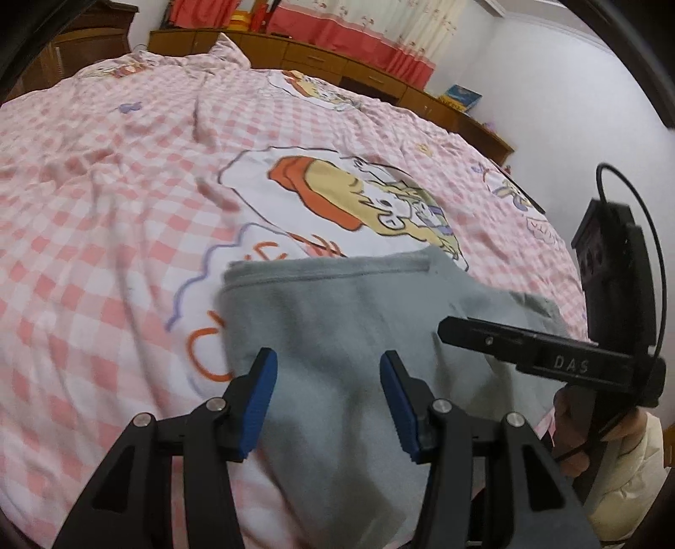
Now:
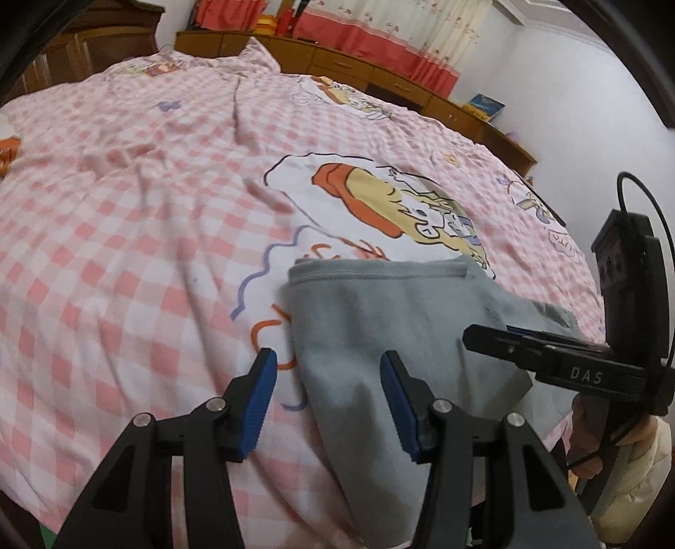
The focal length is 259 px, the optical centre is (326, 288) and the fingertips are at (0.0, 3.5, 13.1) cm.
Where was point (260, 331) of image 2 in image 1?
[196, 340]
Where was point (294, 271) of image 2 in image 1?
[227, 275]
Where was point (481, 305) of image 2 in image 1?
[449, 300]
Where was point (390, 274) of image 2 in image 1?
[337, 272]
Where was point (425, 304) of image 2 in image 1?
[380, 304]
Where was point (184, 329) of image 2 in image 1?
[122, 342]
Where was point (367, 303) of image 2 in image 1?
[308, 307]
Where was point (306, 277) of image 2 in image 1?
[238, 281]
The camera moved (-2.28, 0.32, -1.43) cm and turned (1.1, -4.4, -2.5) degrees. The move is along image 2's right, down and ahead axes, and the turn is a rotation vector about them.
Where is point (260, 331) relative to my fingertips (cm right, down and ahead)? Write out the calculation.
Same point in image 1: (196, 340)
Lens distortion: too large to triangulate
Estimated depth: about 13.8 cm
Right of the camera = (x - centre x) * depth / focal length = (260 - 326) * 13.8 / 259 = -3.5 cm
Down from the camera = (y - centre y) * depth / focal length = (331 - 288) * 13.8 / 259 = 2.3 cm
Offset = (right, down, depth) - fingertips = (-3.5, 2.3, 13.8) - (0.0, 3.5, 13.1) = (-3.5, -1.2, 0.7) cm
If I closed now, would that point be between the fingertips? maybe
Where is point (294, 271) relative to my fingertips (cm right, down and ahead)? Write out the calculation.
Same point in image 1: (227, 275)
Lens distortion: too large to triangulate
Estimated depth: about 15.2 cm
Right of the camera = (x - centre x) * depth / focal length = (294 - 326) * 15.2 / 259 = -1.9 cm
Down from the camera = (y - centre y) * depth / focal length = (271 - 288) * 15.2 / 259 = -1.0 cm
Offset = (right, down, depth) - fingertips = (-1.9, -1.0, 15.2) - (0.0, 3.5, 13.1) = (-1.9, -4.5, 2.1) cm
If I closed now, would that point be between the fingertips? no
